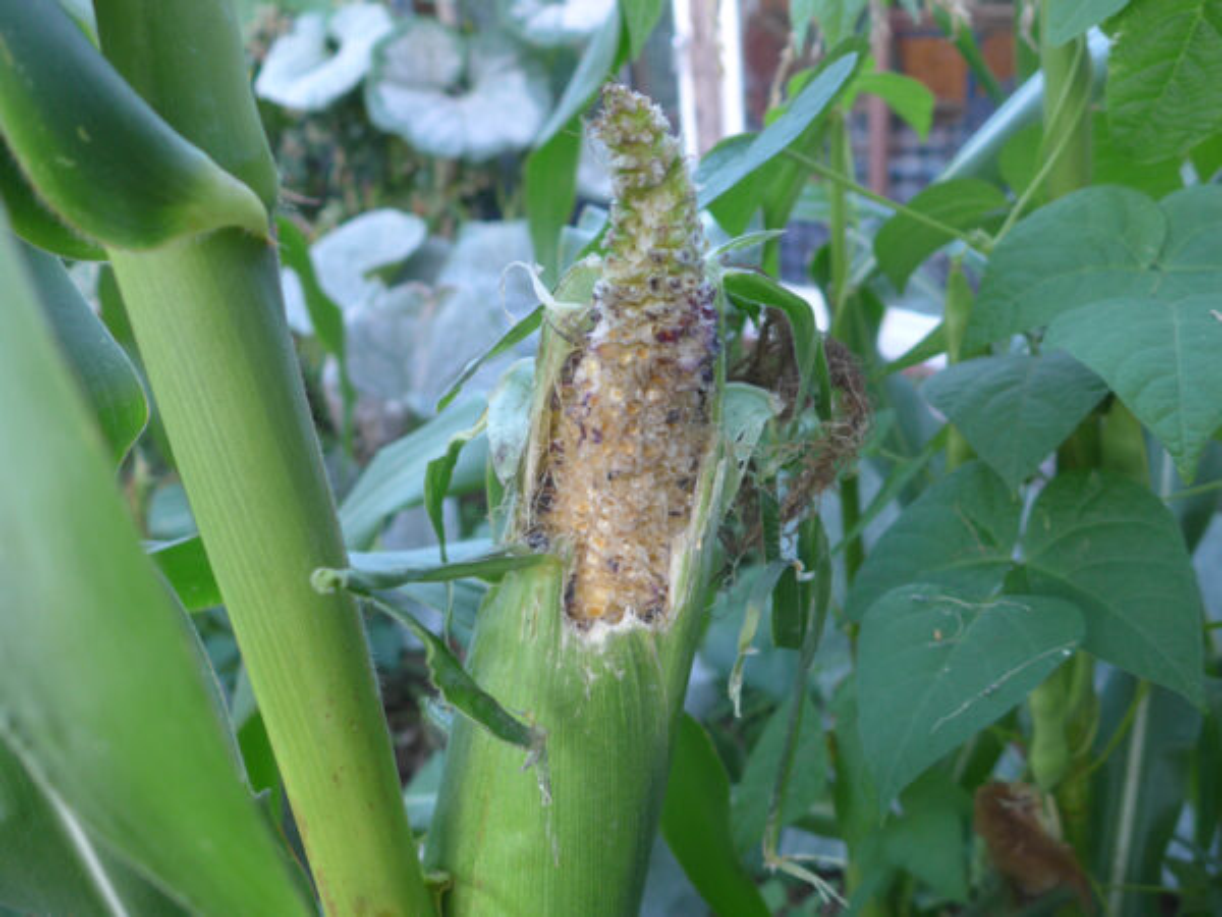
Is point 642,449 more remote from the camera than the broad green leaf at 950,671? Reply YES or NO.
NO
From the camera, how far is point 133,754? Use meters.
0.237 meters
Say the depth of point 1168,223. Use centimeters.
51.0 centimeters
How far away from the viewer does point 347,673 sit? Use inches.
13.6 inches
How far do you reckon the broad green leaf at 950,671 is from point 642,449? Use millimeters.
158 millimeters
